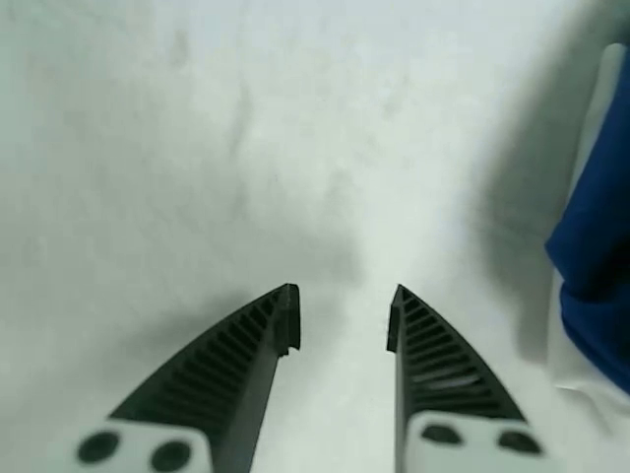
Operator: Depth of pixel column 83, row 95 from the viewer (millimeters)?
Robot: 127 mm from the camera.
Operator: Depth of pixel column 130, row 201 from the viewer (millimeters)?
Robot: 129 mm from the camera.
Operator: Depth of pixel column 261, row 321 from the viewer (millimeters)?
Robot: 114 mm from the camera.
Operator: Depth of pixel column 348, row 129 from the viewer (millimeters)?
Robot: 142 mm from the camera.
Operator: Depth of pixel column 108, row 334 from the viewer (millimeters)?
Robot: 126 mm from the camera.
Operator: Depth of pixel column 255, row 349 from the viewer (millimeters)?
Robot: 103 mm from the camera.
